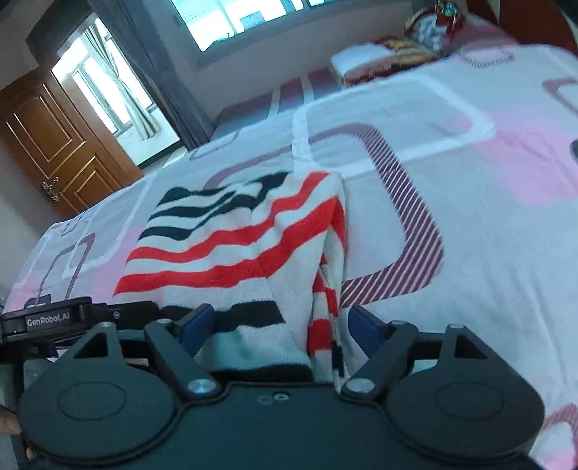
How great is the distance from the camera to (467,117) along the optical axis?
23.7 centimetres

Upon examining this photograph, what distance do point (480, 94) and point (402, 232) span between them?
271 mm

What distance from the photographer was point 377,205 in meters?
0.220

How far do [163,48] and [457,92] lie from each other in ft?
6.093

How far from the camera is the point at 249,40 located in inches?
53.92

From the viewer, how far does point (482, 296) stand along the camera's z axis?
0.135 metres

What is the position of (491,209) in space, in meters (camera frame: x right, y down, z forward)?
(0.164, -0.029, 0.165)

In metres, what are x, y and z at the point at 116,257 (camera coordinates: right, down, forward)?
(-0.264, 0.018, 0.366)

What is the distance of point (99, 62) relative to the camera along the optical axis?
2.279 m

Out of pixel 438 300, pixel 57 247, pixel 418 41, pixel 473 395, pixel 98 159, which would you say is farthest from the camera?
pixel 98 159

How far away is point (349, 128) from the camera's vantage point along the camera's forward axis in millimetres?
320

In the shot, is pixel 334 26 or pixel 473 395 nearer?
pixel 473 395

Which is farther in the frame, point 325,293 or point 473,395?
point 325,293

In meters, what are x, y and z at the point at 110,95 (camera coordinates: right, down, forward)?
(-2.392, -2.081, 2.712)

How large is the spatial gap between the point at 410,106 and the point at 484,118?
106 millimetres

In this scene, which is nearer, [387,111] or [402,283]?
[402,283]

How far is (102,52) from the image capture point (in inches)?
87.13

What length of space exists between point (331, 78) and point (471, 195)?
149.3cm

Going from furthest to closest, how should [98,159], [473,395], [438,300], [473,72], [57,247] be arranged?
[98,159] > [57,247] > [473,72] > [438,300] > [473,395]

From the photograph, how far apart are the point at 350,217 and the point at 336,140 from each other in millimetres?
140

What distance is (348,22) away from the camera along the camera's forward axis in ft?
4.064

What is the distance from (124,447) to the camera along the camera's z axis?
0.109ft

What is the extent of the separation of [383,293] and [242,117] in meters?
1.520
